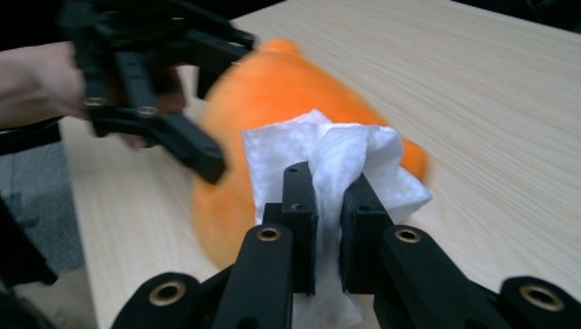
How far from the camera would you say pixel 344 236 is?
0.263ft

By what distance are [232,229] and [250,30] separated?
452 mm

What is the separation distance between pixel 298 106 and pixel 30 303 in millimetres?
341

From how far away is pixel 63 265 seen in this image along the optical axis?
0.98 metres

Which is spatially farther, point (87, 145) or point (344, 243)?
point (87, 145)

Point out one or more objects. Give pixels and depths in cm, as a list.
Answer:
- crumpled white wipe [336,165]: 8.8 cm

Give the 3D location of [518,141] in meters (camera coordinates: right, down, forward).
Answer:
(0.207, -0.020, 0.268)

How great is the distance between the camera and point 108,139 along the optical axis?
1.091 feet

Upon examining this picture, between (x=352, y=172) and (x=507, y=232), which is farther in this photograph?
(x=507, y=232)

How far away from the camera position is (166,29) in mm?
182

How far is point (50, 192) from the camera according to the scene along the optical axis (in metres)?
1.22

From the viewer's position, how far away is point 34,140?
3.817 ft

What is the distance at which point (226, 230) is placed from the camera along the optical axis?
0.12m

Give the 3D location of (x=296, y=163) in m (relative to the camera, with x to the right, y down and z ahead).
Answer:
(0.002, 0.000, 0.099)

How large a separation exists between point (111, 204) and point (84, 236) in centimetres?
3.3

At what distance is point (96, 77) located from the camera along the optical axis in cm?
15.0

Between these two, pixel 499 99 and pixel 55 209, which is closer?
pixel 499 99

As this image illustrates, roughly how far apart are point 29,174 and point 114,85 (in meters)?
1.57
